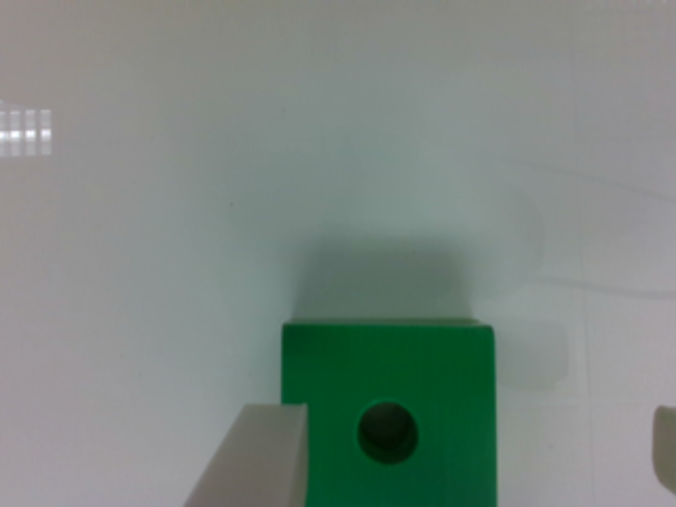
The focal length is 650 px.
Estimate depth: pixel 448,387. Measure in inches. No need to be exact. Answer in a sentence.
Pixel 448,387 lies at roughly 7 in from the camera.
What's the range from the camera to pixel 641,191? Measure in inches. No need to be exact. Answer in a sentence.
Pixel 641,191 has a depth from the camera of 8 in.
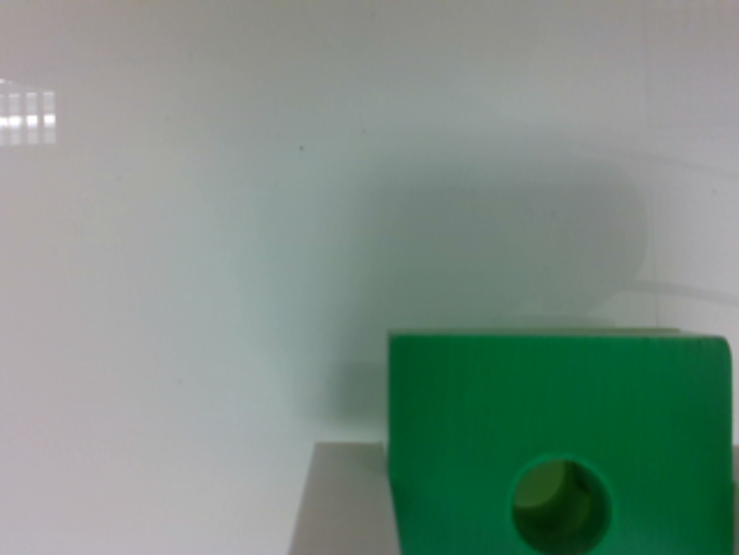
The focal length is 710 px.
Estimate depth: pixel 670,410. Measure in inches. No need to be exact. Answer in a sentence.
Pixel 670,410 lies at roughly 4 in from the camera.
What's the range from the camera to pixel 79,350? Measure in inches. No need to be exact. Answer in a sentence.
Pixel 79,350 has a depth from the camera of 7 in.
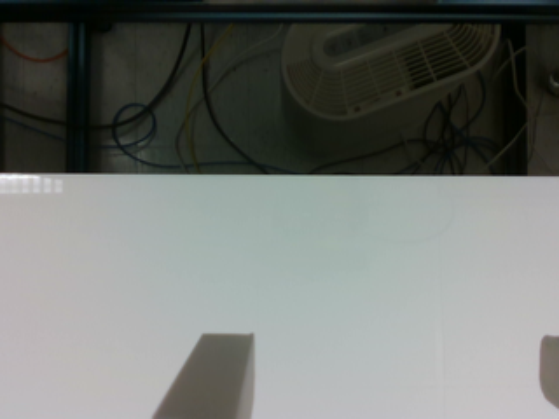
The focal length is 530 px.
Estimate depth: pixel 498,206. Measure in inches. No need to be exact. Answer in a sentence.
Pixel 498,206 lies at roughly 18 in from the camera.
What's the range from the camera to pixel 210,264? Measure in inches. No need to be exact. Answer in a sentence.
Pixel 210,264 has a depth from the camera of 18 in.
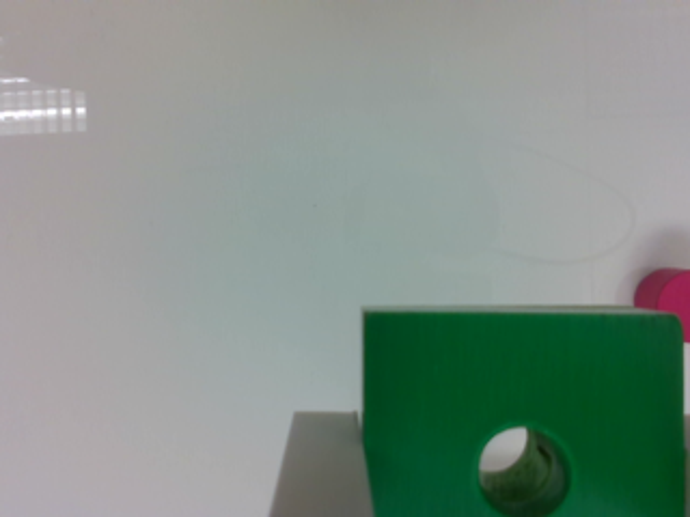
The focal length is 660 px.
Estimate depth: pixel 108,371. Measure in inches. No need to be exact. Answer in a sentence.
Pixel 108,371 lies at roughly 13 in from the camera.
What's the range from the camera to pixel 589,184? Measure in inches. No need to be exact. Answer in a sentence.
Pixel 589,184 has a depth from the camera of 13 in.
